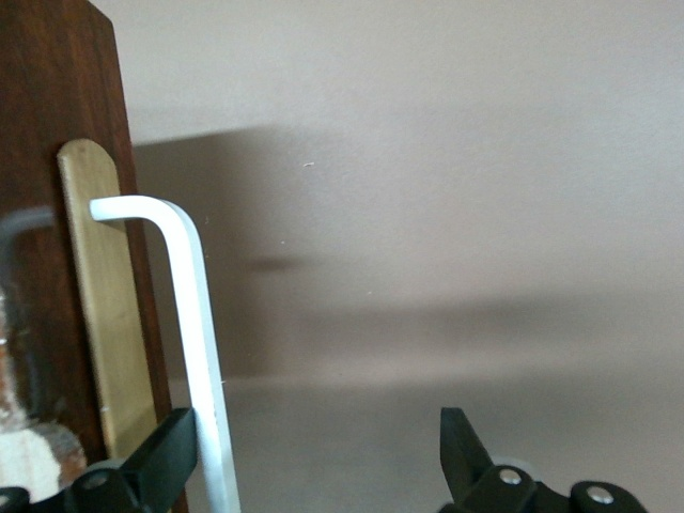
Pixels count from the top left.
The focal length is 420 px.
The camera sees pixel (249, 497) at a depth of 30.0cm.
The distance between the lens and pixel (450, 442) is 13.2cm.
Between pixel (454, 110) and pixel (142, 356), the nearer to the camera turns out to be pixel (142, 356).
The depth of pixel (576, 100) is 26.0cm.
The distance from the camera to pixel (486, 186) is 26.9cm.
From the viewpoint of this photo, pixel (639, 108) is 25.8cm away.
